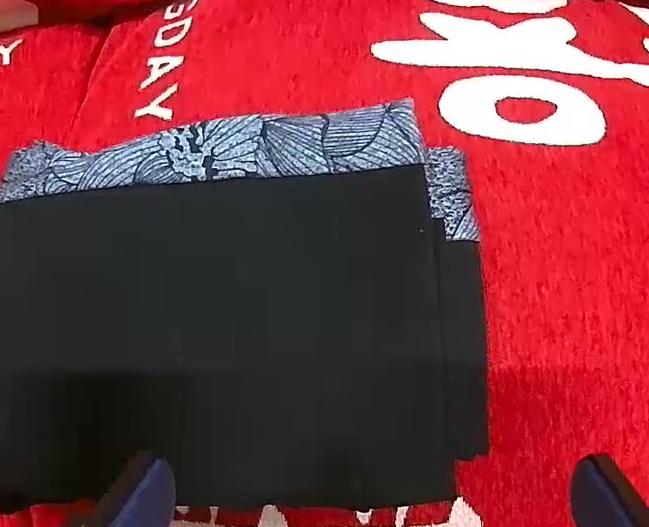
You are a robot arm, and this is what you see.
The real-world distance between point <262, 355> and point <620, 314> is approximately 8.5 inches.
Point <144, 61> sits 15.1 inches from the camera.
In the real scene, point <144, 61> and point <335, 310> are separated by 11.1 inches, point to point.
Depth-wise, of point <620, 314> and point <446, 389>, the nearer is point <446, 389>.
